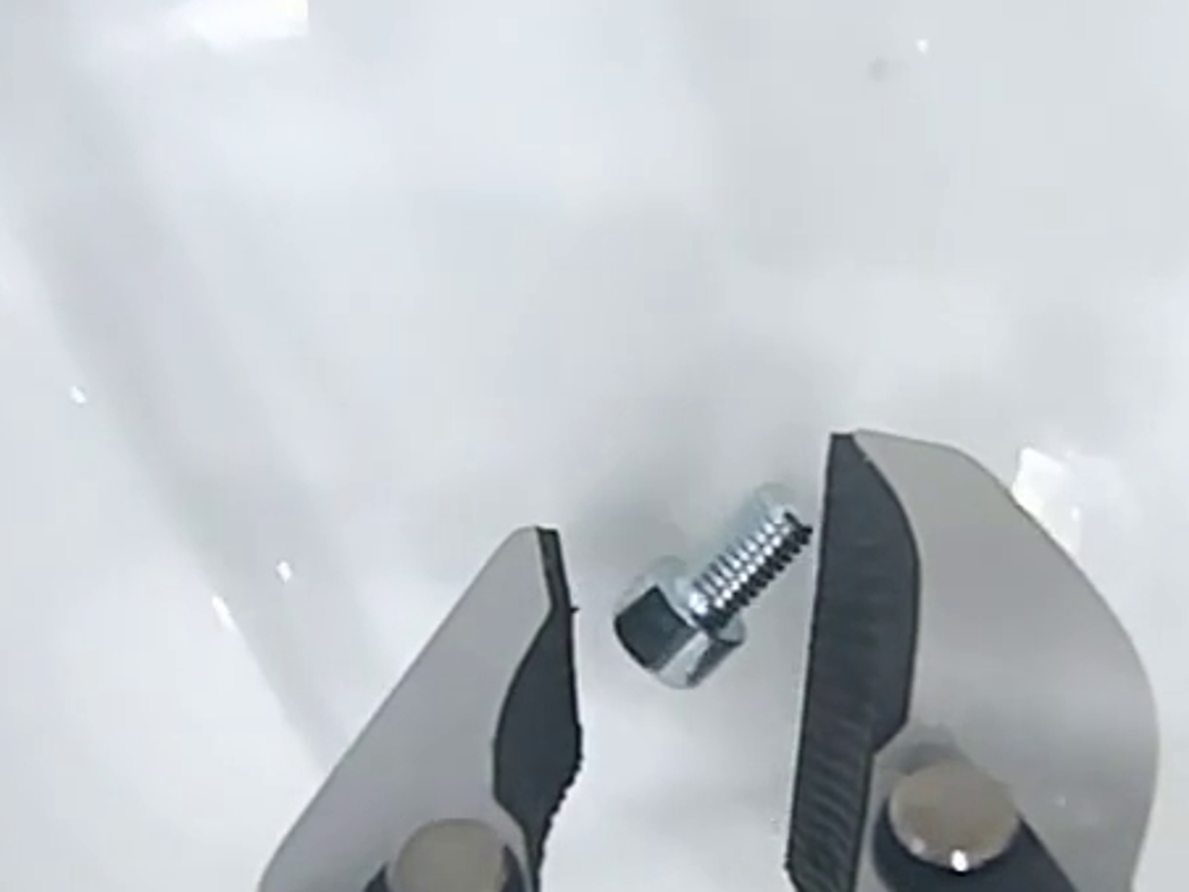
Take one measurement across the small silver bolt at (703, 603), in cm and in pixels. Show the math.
True size ≈ 2.5 cm
Endpoints: (638, 664), (798, 516)
Apparent size = √((798 − 638)² + (664 − 516)²) = 218 px
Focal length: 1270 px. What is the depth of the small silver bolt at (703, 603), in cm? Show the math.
Distance = focal length × true size ÷ apparent size = 1270 × 2.5 ÷ 218 = 14.6 cm
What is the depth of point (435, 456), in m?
0.138
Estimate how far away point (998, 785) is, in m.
0.088
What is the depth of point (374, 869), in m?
0.087
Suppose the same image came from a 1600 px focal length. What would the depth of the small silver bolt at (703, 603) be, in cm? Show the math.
Distance = focal length × true size ÷ apparent size = 1600 × 2.5 ÷ 218 = 18.3 cm
